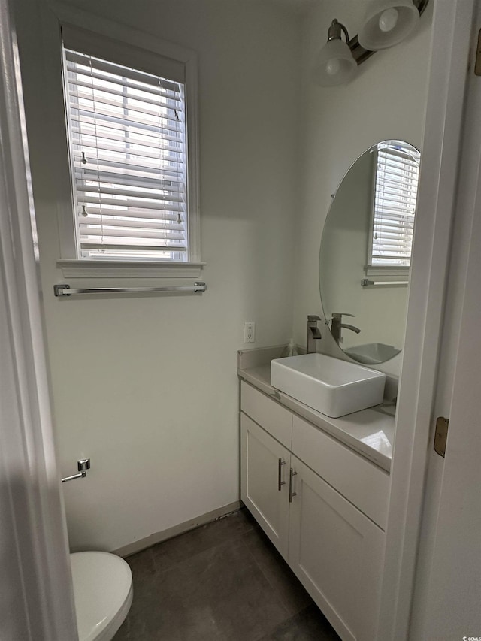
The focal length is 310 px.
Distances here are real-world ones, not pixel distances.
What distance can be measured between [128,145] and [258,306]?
1005mm

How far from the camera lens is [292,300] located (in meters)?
1.91

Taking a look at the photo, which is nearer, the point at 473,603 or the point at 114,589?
the point at 473,603

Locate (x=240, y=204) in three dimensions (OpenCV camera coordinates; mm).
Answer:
(2, -619, 1646)

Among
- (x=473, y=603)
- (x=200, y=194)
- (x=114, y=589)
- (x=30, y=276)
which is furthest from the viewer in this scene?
(x=200, y=194)

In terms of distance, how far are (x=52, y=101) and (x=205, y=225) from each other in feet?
2.48

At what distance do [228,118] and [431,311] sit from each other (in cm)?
142

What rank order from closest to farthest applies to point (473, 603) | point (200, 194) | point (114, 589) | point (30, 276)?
point (30, 276) → point (473, 603) → point (114, 589) → point (200, 194)

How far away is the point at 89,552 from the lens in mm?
1306

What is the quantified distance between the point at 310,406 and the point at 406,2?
145 cm

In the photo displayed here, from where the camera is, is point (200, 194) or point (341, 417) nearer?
point (341, 417)

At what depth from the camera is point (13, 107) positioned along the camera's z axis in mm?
389

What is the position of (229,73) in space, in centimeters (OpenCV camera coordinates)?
(-5, -122, 152)

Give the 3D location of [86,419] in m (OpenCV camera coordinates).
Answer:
(-0.71, 0.46, 1.42)

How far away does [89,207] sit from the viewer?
1323mm

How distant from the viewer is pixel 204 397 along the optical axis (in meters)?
1.70

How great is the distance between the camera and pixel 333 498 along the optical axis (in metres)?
1.14

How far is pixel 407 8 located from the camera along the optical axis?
42.8 inches

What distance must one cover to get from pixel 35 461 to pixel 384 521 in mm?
978

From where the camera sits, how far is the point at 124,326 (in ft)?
4.75

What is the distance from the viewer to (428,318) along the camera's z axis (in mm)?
649

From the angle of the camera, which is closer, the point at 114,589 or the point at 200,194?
the point at 114,589

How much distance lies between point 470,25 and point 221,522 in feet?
7.27
